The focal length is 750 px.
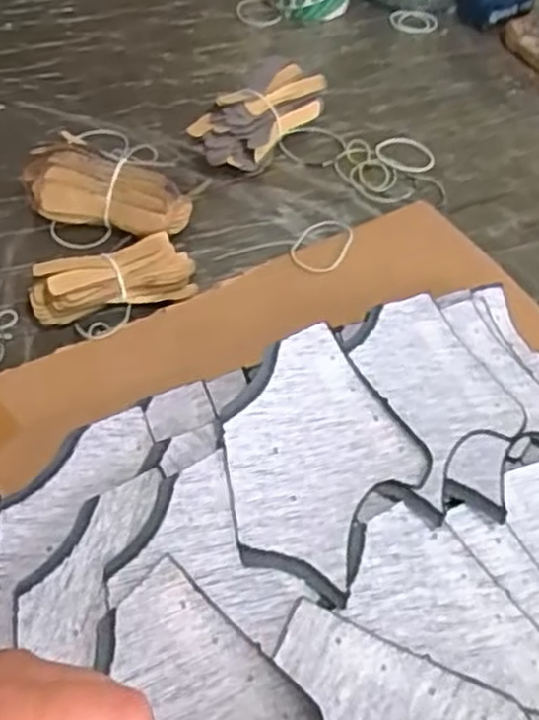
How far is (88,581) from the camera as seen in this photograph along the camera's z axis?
0.38m

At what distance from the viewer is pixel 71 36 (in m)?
0.69

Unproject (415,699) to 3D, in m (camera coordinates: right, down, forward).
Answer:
(0.059, 0.136, 0.347)

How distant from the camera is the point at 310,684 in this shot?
35.5cm

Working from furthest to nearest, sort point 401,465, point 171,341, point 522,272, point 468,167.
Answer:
point 468,167 → point 522,272 → point 171,341 → point 401,465

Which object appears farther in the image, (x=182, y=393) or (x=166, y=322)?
(x=166, y=322)

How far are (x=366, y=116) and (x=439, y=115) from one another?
0.218ft

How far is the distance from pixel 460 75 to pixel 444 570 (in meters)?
0.50

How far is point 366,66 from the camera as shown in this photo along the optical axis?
705 mm

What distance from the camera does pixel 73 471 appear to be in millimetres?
405

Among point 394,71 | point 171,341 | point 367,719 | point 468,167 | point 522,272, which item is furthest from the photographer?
point 394,71

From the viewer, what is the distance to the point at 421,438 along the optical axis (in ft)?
1.40

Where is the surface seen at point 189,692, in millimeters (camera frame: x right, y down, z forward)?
(-36, 139, 353)

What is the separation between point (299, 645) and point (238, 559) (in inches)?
1.82

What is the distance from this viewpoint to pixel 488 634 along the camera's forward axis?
1.200ft

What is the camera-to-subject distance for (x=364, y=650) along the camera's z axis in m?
0.36

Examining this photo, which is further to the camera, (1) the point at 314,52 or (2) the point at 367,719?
(1) the point at 314,52

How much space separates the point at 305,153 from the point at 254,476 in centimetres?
31.8

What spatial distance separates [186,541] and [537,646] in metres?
0.16

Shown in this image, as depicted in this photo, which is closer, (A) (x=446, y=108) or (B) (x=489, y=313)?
(B) (x=489, y=313)

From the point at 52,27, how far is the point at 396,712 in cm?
65.0

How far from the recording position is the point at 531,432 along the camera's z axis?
43.6 centimetres

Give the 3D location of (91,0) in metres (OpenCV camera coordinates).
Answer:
(-0.193, -0.390, 0.745)
